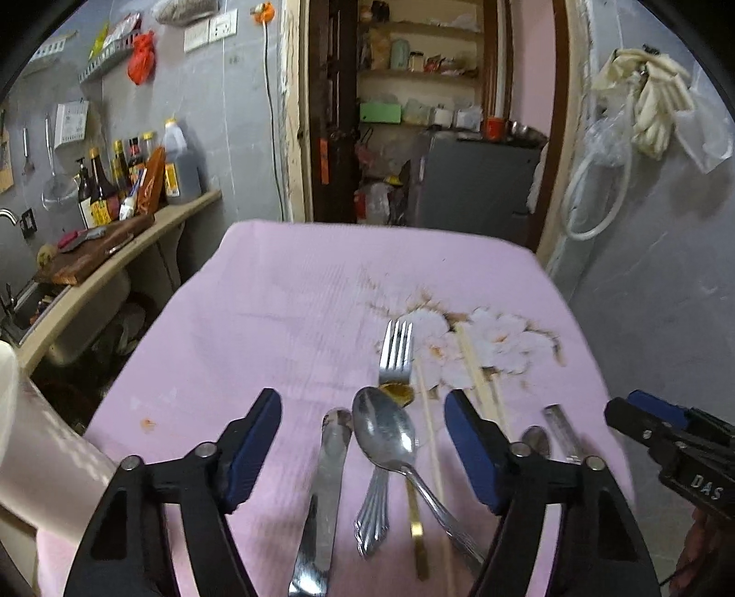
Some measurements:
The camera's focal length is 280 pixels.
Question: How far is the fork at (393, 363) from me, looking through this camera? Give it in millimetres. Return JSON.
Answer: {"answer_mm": 232}

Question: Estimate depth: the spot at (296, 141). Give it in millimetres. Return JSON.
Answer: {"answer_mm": 583}

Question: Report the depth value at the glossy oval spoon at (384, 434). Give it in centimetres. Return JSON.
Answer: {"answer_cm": 16.1}

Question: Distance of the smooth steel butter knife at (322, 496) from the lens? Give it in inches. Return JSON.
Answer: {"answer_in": 5.7}

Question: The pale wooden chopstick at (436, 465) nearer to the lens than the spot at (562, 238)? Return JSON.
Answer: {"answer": true}

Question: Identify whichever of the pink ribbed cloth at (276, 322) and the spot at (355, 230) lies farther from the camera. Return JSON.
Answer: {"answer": "spot at (355, 230)"}

